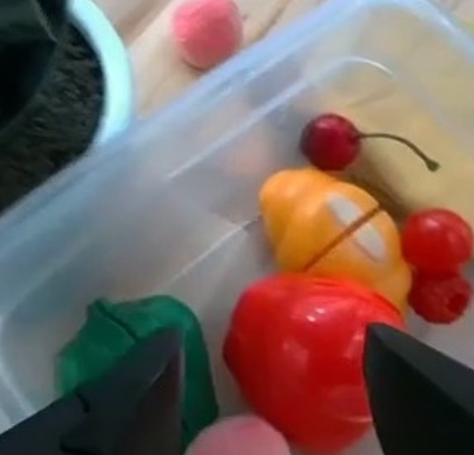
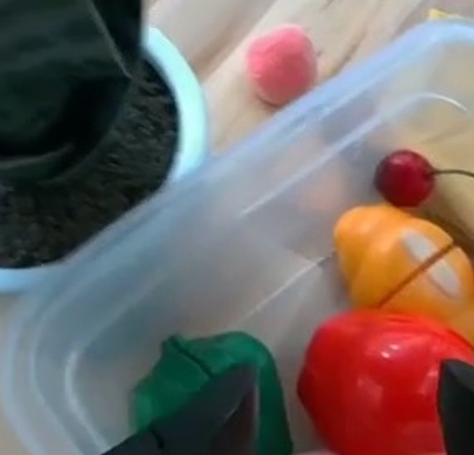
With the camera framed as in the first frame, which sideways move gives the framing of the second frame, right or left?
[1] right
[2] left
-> 2
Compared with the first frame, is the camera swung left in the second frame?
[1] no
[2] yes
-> 2
